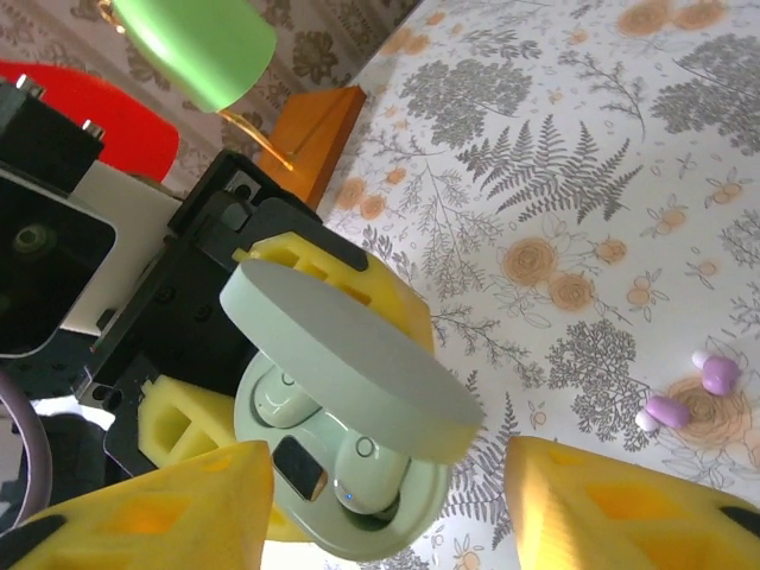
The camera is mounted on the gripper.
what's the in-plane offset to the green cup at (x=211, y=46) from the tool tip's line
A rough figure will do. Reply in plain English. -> 114 mm to the left and 86 mm up, roughly.
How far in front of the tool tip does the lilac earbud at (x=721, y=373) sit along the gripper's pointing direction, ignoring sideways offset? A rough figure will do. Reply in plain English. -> Close to 137 mm.
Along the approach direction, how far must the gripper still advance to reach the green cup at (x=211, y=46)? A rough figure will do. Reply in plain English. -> It's 278 mm.
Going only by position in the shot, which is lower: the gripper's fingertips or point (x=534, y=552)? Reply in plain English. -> In the shot, point (x=534, y=552) appears lower than the gripper's fingertips.
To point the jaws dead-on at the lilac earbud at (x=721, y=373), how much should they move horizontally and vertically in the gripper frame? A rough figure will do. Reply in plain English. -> Aligning the claw with the lilac earbud at (x=721, y=373) in the gripper frame takes 186 mm to the right and 79 mm down.
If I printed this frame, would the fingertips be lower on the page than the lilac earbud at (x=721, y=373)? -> Yes.
